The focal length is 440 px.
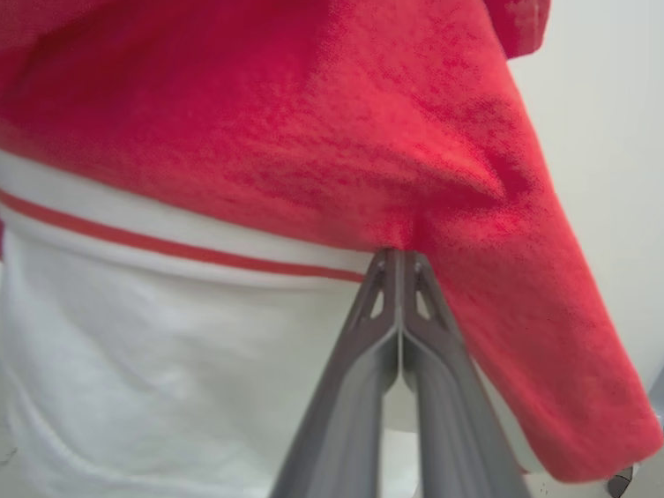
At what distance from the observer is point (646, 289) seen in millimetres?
713

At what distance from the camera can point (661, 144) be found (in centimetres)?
63.8

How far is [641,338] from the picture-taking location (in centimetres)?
74.0

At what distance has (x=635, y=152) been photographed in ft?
2.179

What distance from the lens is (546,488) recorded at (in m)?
0.673

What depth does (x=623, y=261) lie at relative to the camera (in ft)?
2.373

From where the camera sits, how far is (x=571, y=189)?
0.743 metres
